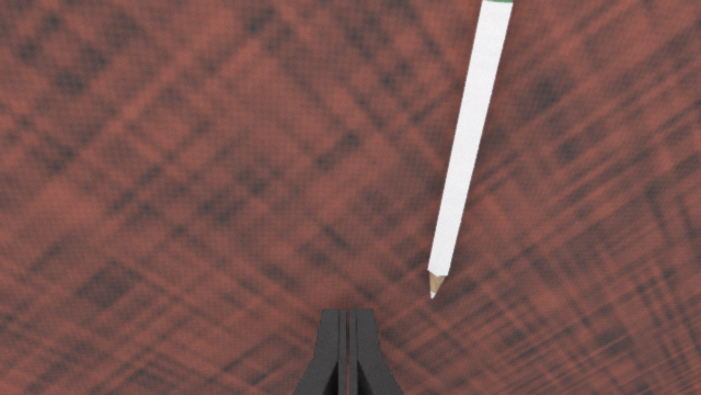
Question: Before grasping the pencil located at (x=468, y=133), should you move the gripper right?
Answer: Yep.

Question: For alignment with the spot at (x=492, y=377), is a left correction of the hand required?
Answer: Nope.

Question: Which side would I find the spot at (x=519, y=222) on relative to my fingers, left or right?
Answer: Right.

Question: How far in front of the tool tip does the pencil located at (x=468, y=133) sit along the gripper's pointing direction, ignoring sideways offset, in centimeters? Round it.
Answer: 1 centimeter.

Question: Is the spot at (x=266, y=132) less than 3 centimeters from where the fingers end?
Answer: Nope.

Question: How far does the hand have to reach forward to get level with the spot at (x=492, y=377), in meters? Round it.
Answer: 0.01 meters.

